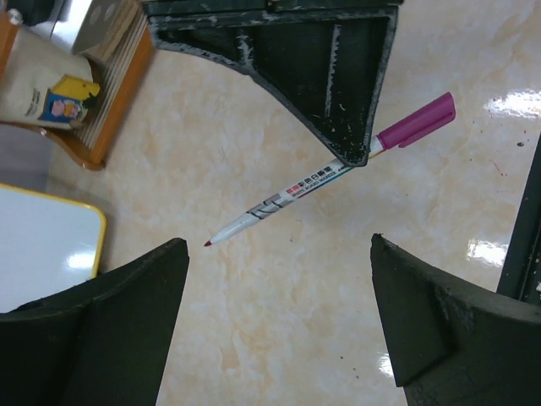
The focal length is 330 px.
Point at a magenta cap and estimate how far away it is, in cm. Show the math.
Pixel: (438, 113)
Opposite edges: (413, 113), (425, 134)
Size in pixels = sqrt((425 - 413)^2 + (134 - 113)^2) = 24 px
Real size ≈ 1.3 cm
Distance = focal length * real size / size in pixels = 330 * 1.3 / 24 = 17.9 cm
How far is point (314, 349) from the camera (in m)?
0.35
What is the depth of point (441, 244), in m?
0.30
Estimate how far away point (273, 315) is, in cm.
37.8
